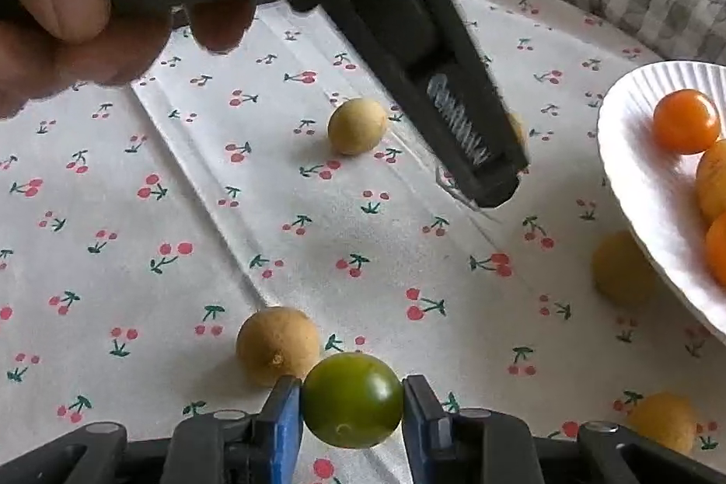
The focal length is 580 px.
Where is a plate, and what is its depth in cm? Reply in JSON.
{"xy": [679, 233], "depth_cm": 20.7}
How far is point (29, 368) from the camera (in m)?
0.185
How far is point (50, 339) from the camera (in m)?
0.194
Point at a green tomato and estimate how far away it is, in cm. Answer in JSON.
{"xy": [353, 400], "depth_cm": 12.9}
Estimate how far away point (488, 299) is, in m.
0.213
